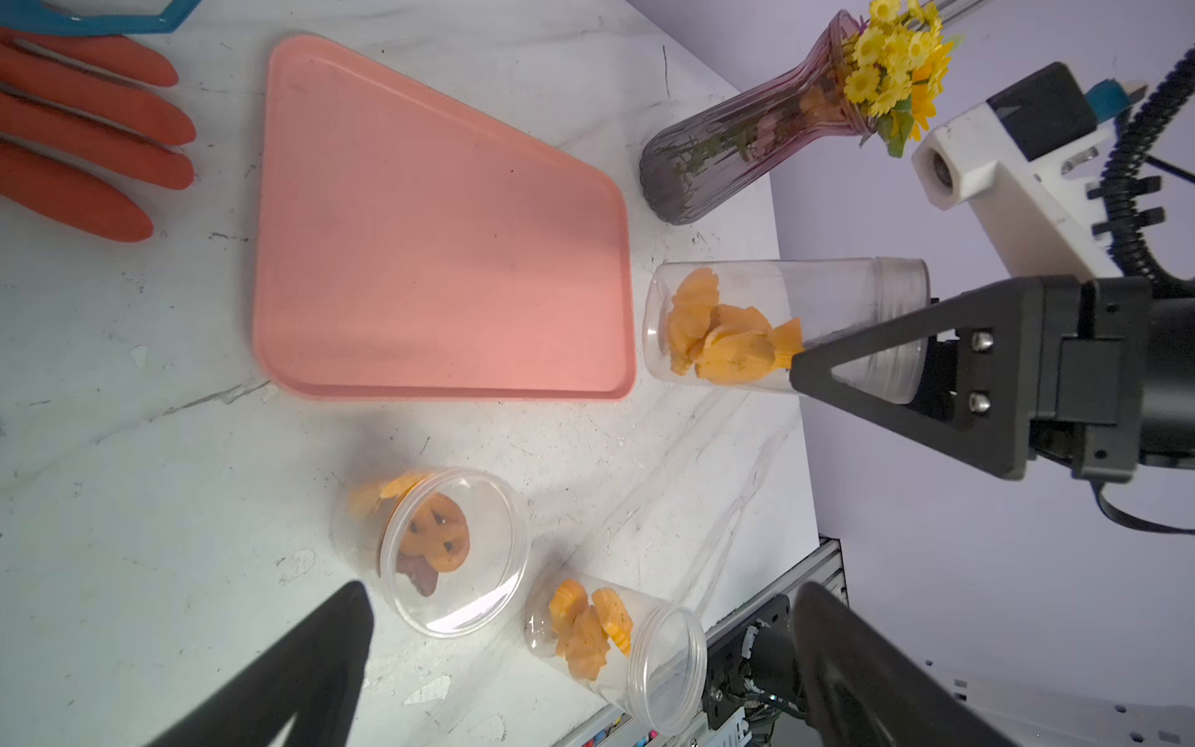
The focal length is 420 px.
Does the width of the pink tray exceed 100 millimeters? Answer yes or no.
Yes
Compute the depth of the pink tray in camera coordinates. I need it in mm.
320
Give me a length estimate for the pink tray. I need it in mm.
317
